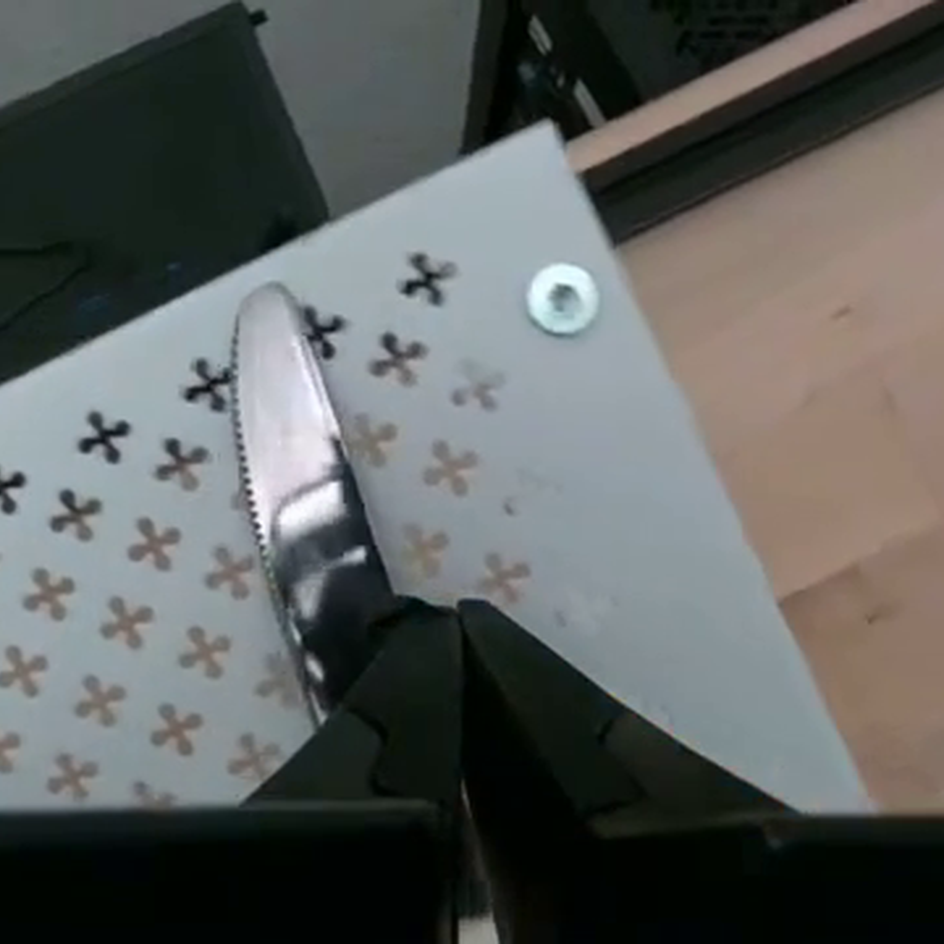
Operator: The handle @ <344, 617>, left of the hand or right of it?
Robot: left
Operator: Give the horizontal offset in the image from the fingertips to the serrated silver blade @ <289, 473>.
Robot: 2.0 cm to the left
